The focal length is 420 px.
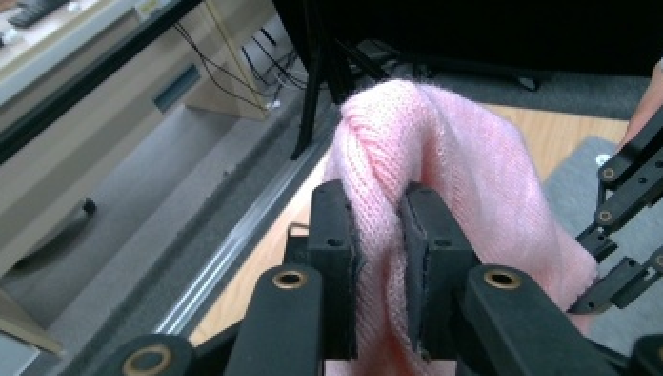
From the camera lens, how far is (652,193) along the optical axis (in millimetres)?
201

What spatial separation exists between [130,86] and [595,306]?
144.0 centimetres

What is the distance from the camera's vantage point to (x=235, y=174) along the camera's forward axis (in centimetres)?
165.4

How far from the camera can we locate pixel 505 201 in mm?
161

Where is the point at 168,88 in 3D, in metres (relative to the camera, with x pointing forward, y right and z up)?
(1.458, -0.576, 0.350)

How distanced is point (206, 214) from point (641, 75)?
152.3 cm

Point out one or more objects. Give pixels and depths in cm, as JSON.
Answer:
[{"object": "pink knit", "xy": [383, 239], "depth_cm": 8.7}]

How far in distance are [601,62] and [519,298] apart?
1556 mm

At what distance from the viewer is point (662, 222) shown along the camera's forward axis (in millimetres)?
440

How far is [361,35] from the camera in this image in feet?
5.916

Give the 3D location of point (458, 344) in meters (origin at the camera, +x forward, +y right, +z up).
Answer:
(0.077, 0.024, -0.029)

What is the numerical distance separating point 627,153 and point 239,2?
1.672m

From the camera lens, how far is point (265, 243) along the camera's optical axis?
0.589m

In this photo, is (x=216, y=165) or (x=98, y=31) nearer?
(x=98, y=31)

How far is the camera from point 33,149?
115.7cm

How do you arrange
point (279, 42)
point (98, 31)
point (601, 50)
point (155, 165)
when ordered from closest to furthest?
point (98, 31)
point (601, 50)
point (155, 165)
point (279, 42)

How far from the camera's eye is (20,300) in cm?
153.5

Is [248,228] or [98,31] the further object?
[248,228]
